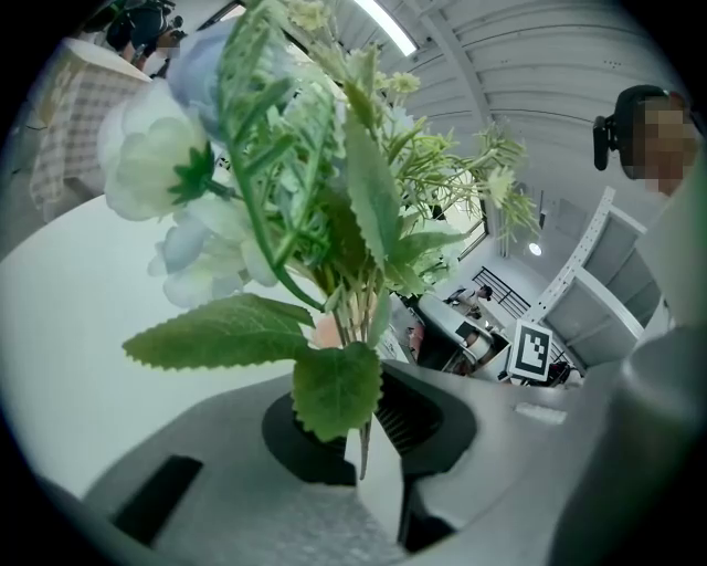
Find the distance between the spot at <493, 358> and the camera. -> Maybe 162 mm.
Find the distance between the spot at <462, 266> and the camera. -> Maybe 5967 mm.
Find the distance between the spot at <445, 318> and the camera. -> Maybe 205 mm.
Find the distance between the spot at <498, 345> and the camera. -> Maybe 165 mm.
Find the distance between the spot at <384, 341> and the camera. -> Maybe 482 mm.
